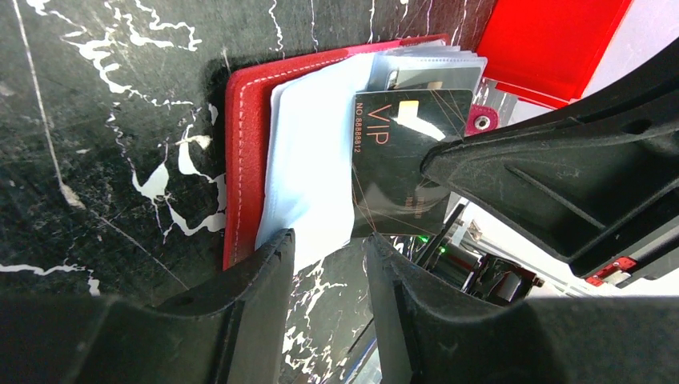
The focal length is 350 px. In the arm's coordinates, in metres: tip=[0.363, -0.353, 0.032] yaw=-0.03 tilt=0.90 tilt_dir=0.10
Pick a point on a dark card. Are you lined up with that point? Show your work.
Dark card: pixel (406, 120)
Going straight down, the gripper lands at: (304, 221)
Error right in the image ~ 0.055 m
Error up in the image ~ 0.032 m
Image right, in the arm's axes = (cos(yaw), sin(yaw)) = (cos(-0.03), sin(-0.03)) = (1.000, -0.030)
Image up, in the arm's axes = (-sin(yaw), cos(yaw)) = (0.030, 1.000)
Move = error right * image right + error up * image up = 0.055 * (1.000, -0.030) + 0.032 * (0.030, 1.000) = (0.056, 0.030) m
New position = tip + move = (0.363, -0.353) + (0.056, 0.030) = (0.419, -0.323) m
Length of the move = sqrt(0.056**2 + 0.030**2) = 0.064 m
Lined up (within 0.02 m)? 0.064 >= 0.02, so no
